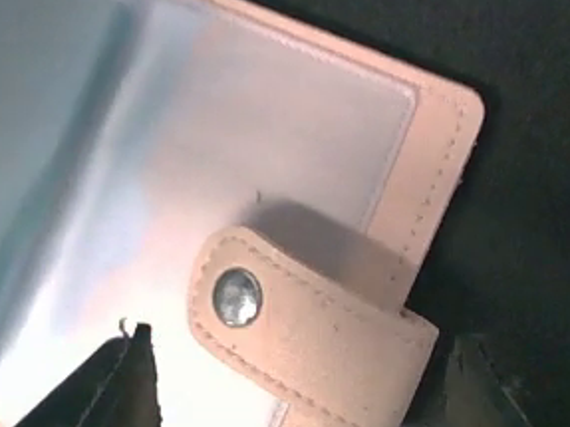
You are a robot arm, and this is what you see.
The actual length of the tan leather at column 348, row 358 is close to 0.044 m.
Measured across, the tan leather at column 348, row 358 comes to 0.022 m.
In this photo, of the card holder at column 56, row 134 and the tan leather at column 348, row 358, the one closer to the camera is the tan leather.
